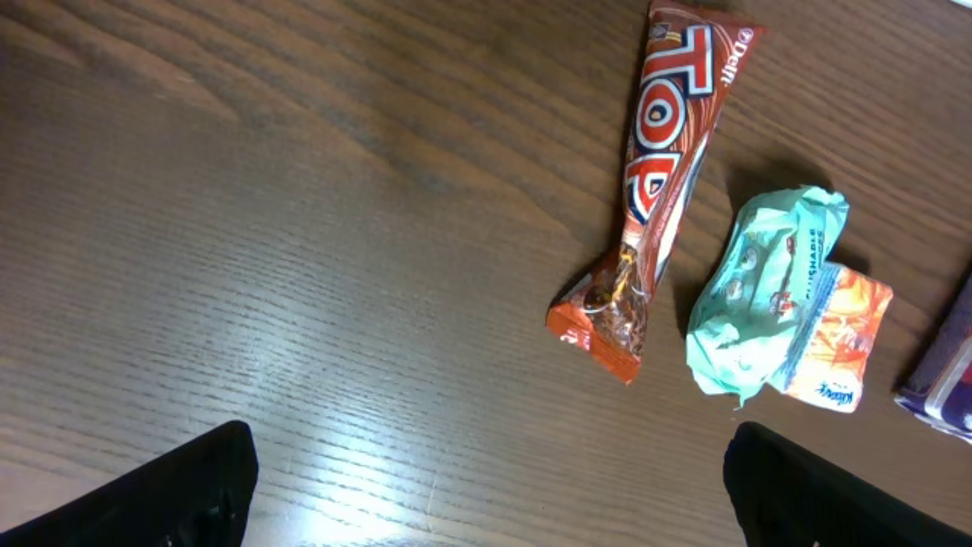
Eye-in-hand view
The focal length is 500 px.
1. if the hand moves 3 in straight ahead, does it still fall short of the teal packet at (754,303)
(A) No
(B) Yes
B
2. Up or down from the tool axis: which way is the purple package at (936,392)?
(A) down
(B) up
A
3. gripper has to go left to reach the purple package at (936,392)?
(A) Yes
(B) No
B
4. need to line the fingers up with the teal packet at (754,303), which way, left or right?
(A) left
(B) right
B
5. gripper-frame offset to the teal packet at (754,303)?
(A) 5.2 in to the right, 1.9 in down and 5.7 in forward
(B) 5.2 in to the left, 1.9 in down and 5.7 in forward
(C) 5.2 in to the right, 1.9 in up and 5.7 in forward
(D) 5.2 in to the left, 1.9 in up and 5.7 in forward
A
